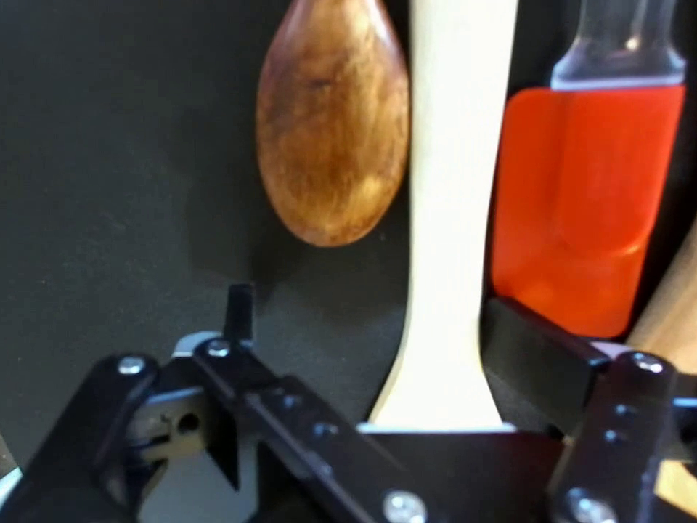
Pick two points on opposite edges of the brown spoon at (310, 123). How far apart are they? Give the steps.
Actual span ≈ 3.8 cm
Edges: (255, 123), (409, 123)
Apparent span = 409 − 255 = 154 px
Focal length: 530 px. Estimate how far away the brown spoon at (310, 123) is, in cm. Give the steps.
Distance from the camera = focal length × actual span ÷ apparent span = 530 × 3.8 ÷ 154 = 13.1 cm
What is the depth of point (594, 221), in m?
0.139
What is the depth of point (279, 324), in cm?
17.6
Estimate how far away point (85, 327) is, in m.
0.193
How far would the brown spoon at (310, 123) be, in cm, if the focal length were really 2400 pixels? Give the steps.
Distance from the camera = focal length × actual span ÷ apparent span = 2400 × 3.8 ÷ 154 = 59.2 cm
